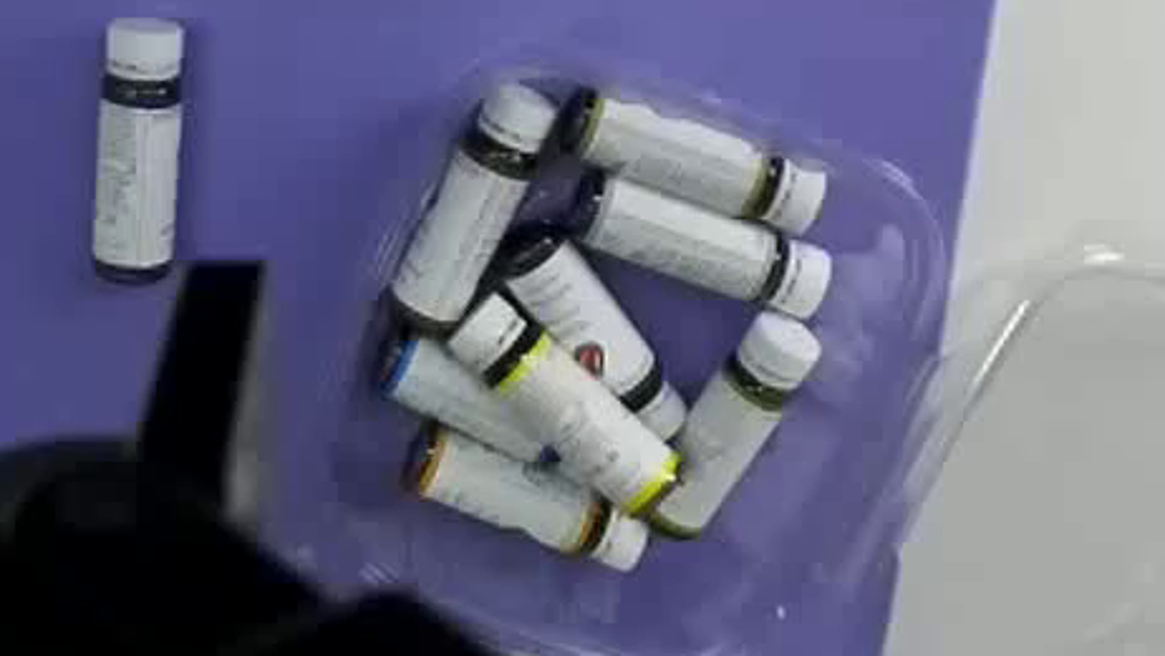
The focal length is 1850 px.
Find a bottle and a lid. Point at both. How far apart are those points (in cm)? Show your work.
Bottle: pixel (737, 412), depth ≈ 56.2 cm
Lid: pixel (1085, 551), depth ≈ 61.5 cm
Offset across the image ≈ 13.6 cm
Depth offset = 61.5 − 56.2 = 5.3 cm
Total distance = √(offset across the image² + depth offset²) = √(13.6² + 5.3²) = 14.6 cm
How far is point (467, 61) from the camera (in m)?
0.558
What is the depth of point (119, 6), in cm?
55.3
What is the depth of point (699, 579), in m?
0.614
